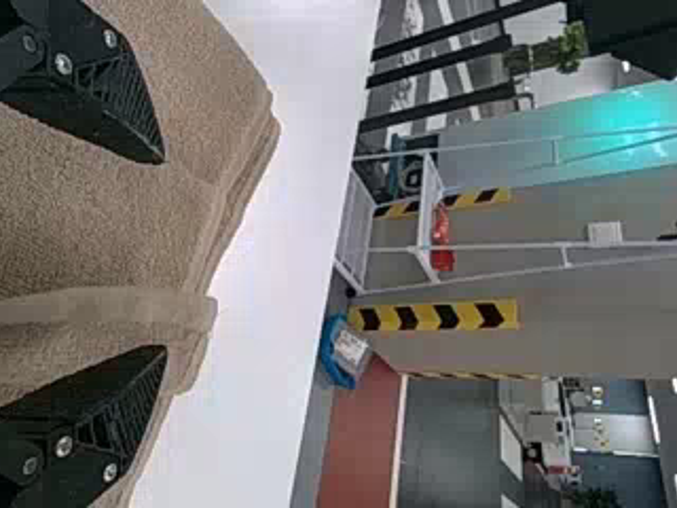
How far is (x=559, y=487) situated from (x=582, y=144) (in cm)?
1232.2

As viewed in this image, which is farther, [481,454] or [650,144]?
[481,454]

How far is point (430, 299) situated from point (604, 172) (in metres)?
0.969

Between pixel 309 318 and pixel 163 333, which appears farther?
pixel 309 318

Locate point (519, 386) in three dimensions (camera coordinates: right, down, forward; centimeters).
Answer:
(243.8, 178.7, 619.5)

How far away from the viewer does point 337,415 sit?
215.0 centimetres

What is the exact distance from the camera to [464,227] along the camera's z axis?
224.6cm

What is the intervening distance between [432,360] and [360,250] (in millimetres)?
754

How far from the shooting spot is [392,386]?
2771 millimetres

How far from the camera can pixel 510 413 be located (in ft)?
20.700

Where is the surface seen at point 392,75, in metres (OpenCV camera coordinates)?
(0.272, -0.905, 2.317)

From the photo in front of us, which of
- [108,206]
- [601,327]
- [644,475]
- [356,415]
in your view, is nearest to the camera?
[108,206]

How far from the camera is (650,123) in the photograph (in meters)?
2.068

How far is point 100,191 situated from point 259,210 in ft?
0.515

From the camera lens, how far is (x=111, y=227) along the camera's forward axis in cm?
23.0

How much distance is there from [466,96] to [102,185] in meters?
2.049

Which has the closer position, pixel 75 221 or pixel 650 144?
pixel 75 221

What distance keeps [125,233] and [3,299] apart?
6.4 cm

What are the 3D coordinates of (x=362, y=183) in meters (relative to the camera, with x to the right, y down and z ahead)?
(0.134, -0.394, 2.556)

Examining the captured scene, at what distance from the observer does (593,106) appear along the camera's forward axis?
2247mm

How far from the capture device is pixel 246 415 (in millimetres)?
332

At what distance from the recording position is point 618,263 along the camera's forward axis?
1819 millimetres

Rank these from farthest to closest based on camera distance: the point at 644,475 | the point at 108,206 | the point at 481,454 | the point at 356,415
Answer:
the point at 644,475, the point at 481,454, the point at 356,415, the point at 108,206
